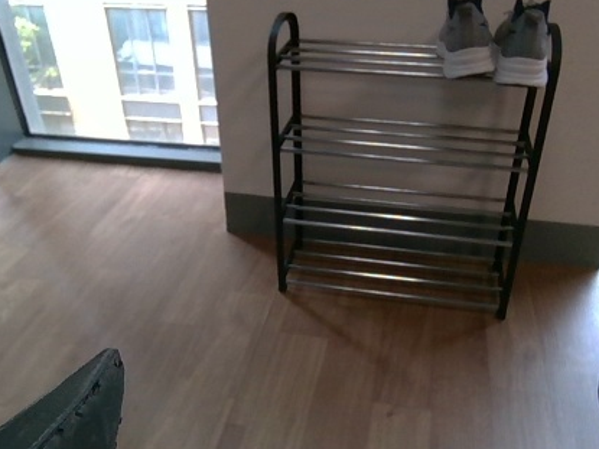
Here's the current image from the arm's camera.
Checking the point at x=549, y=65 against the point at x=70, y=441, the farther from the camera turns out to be the point at x=549, y=65.
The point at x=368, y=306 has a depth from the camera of 1173 mm.
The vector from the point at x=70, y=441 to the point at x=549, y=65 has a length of 1009 mm.
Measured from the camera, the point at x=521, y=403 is 951 mm away.
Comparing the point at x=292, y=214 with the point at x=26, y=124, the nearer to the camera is the point at x=292, y=214.
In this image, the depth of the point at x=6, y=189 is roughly 1628 mm.
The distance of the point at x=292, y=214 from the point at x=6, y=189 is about 851 mm.
